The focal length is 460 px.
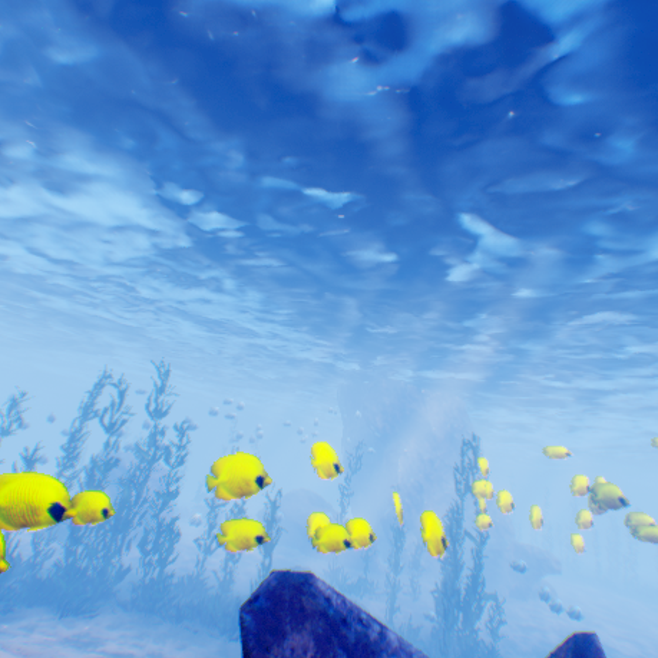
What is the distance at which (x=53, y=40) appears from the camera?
9569 mm

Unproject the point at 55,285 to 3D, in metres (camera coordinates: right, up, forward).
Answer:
(-15.47, 2.47, 26.52)

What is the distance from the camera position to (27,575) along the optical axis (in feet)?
54.3

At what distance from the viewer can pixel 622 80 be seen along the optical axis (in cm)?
797

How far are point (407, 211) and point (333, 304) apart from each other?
8912 millimetres

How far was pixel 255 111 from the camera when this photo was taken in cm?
1040

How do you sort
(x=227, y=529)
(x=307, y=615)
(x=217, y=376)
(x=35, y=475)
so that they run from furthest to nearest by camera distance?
(x=217, y=376), (x=227, y=529), (x=35, y=475), (x=307, y=615)

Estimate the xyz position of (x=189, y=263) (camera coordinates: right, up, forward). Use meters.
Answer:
(-5.90, 2.84, 19.74)

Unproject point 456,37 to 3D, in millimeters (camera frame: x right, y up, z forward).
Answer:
(2233, 5074, 7809)

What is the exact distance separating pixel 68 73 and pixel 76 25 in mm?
1612

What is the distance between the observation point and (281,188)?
43.2ft

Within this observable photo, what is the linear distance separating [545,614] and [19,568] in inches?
1000

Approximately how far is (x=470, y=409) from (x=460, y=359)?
16.1 meters

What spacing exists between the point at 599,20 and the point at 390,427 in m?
29.5

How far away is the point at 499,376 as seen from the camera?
93.3 ft

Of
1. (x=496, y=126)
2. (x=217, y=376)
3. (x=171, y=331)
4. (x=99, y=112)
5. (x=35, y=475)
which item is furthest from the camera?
(x=217, y=376)

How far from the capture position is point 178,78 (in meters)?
9.90

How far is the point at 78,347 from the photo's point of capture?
1770 inches

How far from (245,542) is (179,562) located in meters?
20.9

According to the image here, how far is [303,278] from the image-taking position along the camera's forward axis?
1918 cm

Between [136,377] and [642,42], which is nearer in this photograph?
[642,42]

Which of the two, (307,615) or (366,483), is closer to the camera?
(307,615)

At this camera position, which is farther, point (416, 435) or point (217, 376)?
point (217, 376)
